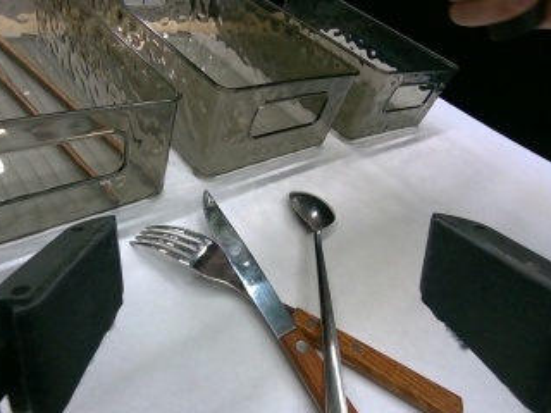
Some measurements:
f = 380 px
Q: Would the fork at (179, 250) be farther from the viewpoint than the spot at pixel (212, 135)?
A: no
Q: How far does the camera sit from the spot at pixel (47, 21)? [inches] Reply in plain English.
A: Looks like 12.8 inches.
Q: Where along the depth axis is the spot at pixel (489, 172), counting from the camera? [inches] Reply in plain English.
A: The depth is 17.6 inches.
Q: So how far away from us is the spot at pixel (200, 350) in this picture? [inches] Reply in plain English.
A: 7.3 inches or so.
Q: Need depth of the spot at pixel (298, 289) from the camera. [inches] Reply in plain English.
A: 9.2 inches.
Q: Range to the spot at pixel (524, 393)? [inches] Reply in plain English.
A: It's roughly 2.9 inches from the lens.
